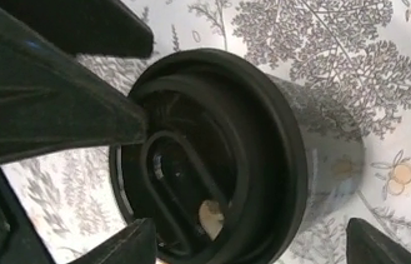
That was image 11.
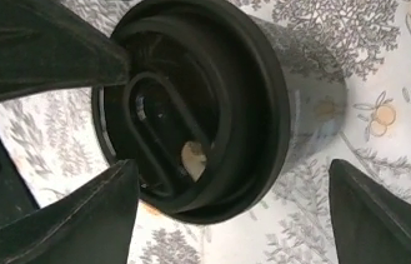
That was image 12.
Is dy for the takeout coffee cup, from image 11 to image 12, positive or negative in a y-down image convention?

negative

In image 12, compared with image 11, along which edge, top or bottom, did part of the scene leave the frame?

top

